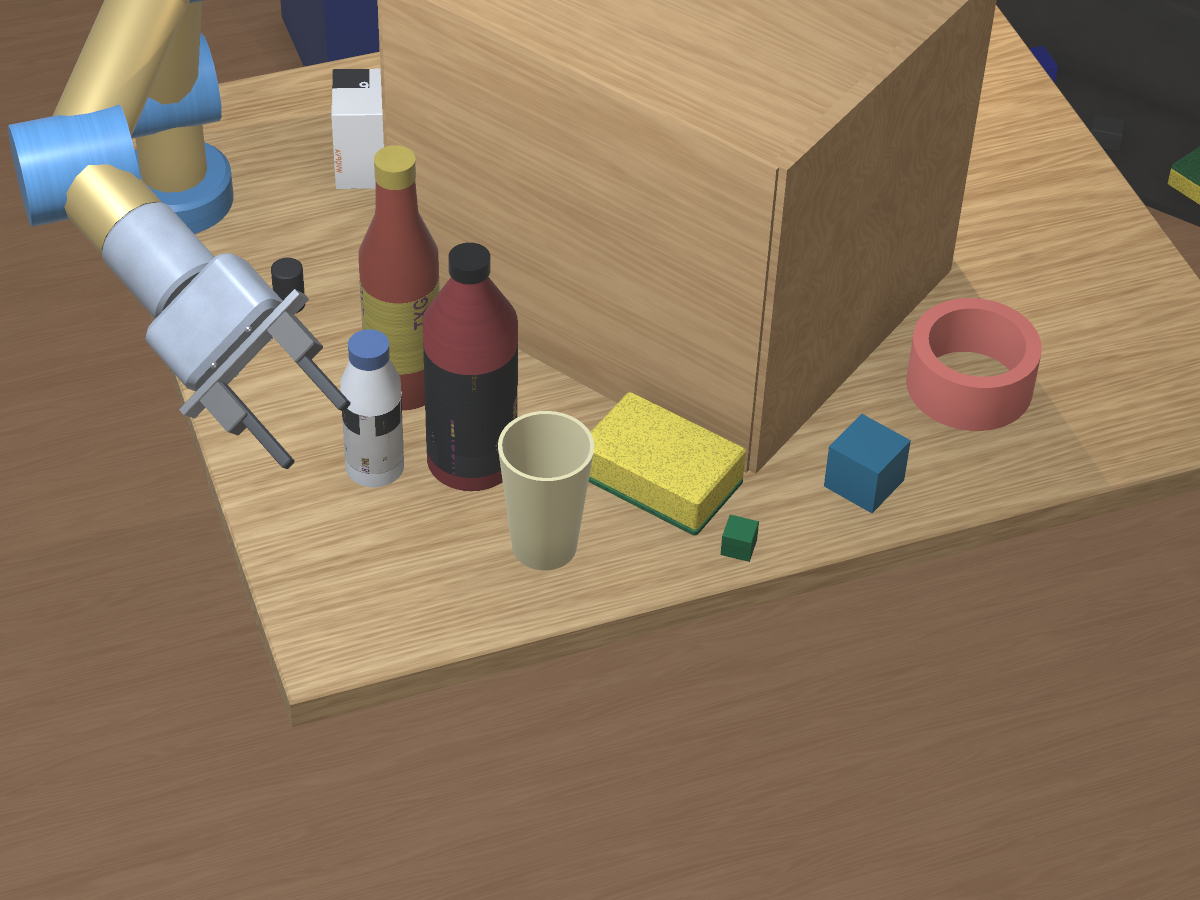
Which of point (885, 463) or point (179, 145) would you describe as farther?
point (179, 145)

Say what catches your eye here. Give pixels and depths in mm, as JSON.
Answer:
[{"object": "cylinder", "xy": [287, 277], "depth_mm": 2089}]

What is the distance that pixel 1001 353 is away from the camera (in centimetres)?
209.7

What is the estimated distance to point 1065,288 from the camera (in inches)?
85.24

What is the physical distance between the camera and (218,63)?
11.985ft

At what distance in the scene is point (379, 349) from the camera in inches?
75.18

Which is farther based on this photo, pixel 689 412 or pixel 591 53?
pixel 689 412

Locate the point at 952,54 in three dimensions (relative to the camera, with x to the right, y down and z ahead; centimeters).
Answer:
(26.2, -29.3, 195.0)

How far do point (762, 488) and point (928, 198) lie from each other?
0.872 ft

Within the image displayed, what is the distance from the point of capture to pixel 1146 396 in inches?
81.96

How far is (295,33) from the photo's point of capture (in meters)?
3.65

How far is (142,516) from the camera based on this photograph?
307.6 cm

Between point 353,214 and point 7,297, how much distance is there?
4.076 feet

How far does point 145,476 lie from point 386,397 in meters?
1.25

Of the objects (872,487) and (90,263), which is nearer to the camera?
(872,487)

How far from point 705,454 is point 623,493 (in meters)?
0.07

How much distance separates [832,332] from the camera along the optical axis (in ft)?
6.59

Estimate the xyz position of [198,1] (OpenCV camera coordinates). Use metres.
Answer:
(-0.300, -0.335, 1.962)
